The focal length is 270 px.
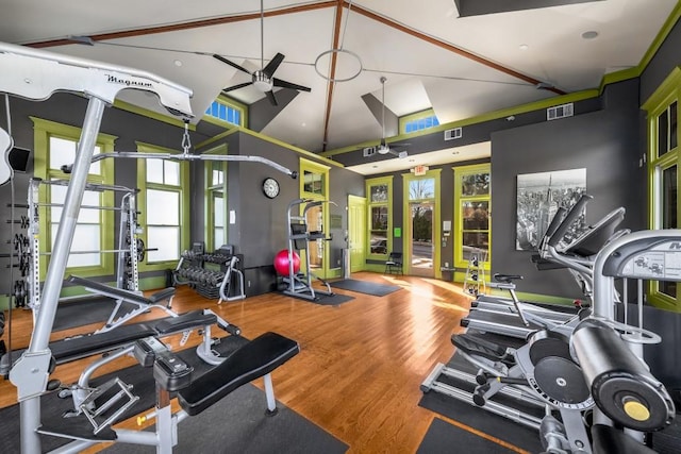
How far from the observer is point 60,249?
1107 mm

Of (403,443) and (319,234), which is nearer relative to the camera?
(403,443)

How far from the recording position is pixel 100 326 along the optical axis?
11.1ft

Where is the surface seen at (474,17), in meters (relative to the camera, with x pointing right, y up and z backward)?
(1.76, 2.76, -3.49)

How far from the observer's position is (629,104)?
4051 mm

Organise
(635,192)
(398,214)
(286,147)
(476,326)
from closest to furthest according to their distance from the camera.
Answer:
(476,326) < (635,192) < (286,147) < (398,214)

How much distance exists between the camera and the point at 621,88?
13.4 feet

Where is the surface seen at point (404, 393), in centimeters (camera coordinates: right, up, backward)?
(51, -133, -210)

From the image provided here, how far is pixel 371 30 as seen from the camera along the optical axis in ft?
13.6

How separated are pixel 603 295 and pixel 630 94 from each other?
17.3 feet

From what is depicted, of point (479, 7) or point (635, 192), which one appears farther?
point (635, 192)

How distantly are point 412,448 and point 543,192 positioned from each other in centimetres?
488

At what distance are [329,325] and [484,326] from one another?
190cm

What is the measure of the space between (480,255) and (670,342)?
10.9ft

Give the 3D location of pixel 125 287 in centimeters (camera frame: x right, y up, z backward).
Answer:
(-308, -87, -379)

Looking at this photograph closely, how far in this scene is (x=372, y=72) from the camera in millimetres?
5285

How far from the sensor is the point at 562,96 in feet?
15.9

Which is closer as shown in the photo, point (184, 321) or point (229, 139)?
point (184, 321)

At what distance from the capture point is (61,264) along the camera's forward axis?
1112mm

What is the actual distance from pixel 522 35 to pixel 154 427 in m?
5.79

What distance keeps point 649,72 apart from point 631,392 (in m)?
5.39

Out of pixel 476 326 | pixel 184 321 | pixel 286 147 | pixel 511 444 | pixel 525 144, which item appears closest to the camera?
pixel 511 444

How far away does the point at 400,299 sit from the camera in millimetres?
5008
